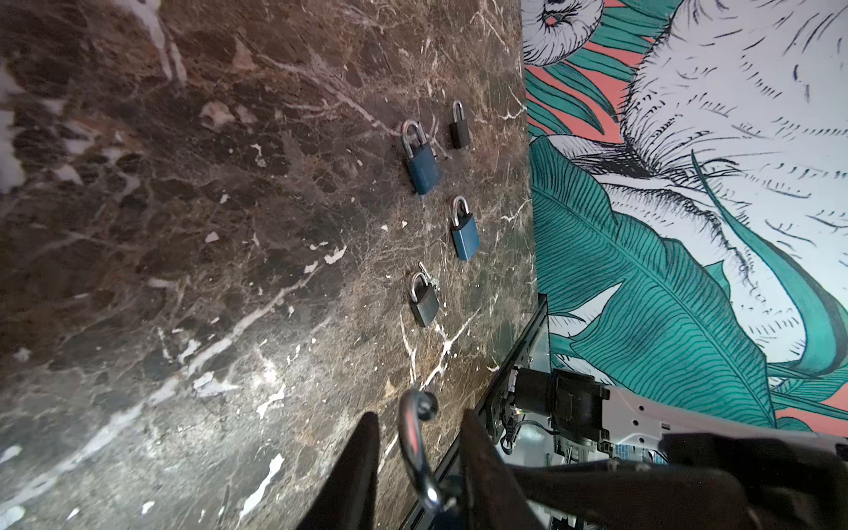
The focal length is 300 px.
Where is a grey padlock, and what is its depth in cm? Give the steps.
Pixel: (425, 305)
Endpoints: (417, 272), (429, 325)
Span in the image = √((429 − 417)² + (325 − 272)²) = 54 px
Real span ≈ 5.2 cm
Distance from the camera = focal length × real span ÷ span in the image = 300 × 5.2 ÷ 54 = 28.9 cm
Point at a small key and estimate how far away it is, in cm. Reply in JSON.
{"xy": [422, 269], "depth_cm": 30.5}
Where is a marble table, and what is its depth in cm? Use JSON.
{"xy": [183, 229], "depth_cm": 14.2}
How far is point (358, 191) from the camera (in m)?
0.234
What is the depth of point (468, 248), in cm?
36.5
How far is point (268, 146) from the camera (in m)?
0.176
